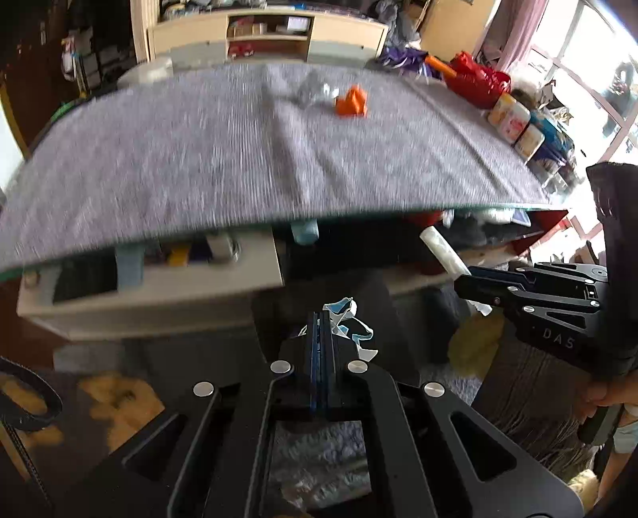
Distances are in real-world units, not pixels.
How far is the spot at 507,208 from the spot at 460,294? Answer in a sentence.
The Euclidean distance from the spot at 507,208 to the spot at 460,294 measures 20.9 cm.
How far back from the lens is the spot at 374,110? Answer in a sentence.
Seen from the camera, the spot at 374,110 lies at a depth of 30.8 cm.
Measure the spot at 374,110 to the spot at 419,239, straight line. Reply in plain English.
Straight-line distance, the spot at 374,110 to the spot at 419,239: 24.2 cm.
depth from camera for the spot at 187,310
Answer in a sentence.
By my estimate, the spot at 187,310 is 35.1 cm from the camera.
